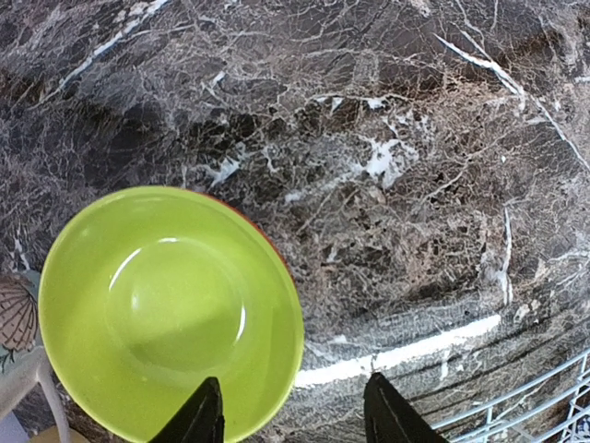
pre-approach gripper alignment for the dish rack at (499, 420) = right by 186 millimeters, then down by 155 millimeters
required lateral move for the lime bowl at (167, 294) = left
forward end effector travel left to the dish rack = 50 millimeters
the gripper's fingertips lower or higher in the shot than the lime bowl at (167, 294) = lower
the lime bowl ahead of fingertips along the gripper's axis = 56 millimeters
